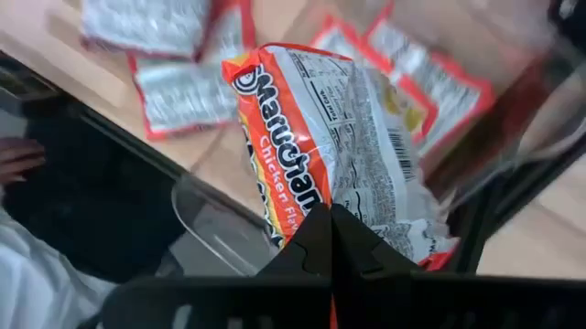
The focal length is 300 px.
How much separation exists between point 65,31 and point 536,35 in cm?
42.0

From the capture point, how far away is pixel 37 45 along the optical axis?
0.977 feet

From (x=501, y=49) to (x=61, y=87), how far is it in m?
0.419

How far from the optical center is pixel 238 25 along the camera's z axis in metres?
0.270

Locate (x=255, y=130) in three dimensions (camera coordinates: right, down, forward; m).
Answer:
(-0.016, -0.014, 0.120)

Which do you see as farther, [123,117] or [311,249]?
[123,117]

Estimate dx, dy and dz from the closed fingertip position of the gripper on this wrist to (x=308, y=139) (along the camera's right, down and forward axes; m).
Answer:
(-0.006, -0.028, 0.002)

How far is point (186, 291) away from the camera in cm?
3.5

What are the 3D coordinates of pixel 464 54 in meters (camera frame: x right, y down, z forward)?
(0.145, -0.095, 0.254)

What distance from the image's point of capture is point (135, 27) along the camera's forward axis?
10.41 inches

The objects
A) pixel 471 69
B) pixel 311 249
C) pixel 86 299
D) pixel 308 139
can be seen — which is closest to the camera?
pixel 311 249

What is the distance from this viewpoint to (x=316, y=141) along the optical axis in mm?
111

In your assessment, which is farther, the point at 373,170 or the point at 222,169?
the point at 222,169

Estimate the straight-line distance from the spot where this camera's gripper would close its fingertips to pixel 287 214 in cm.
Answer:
1.5

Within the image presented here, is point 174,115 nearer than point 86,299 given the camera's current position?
Yes

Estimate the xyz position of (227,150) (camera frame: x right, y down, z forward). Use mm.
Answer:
(-65, -14, 283)

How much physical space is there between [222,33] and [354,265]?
0.261 m

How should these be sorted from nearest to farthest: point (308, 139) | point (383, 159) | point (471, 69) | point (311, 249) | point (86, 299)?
point (311, 249) < point (308, 139) < point (383, 159) < point (471, 69) < point (86, 299)

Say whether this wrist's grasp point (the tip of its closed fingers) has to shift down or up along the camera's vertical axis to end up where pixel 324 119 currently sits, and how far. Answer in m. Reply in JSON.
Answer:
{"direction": "up", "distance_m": 0.036}

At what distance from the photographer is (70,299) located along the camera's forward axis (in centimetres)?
78.3

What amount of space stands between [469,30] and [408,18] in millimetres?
51

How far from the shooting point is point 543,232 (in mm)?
270

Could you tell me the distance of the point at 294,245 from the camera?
0.073 metres

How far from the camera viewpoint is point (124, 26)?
0.870 feet

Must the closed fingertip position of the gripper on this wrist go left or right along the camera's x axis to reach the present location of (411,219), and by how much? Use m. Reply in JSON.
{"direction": "right", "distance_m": 0.042}

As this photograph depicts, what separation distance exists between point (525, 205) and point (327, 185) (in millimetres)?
249

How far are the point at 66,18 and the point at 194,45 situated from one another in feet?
0.431
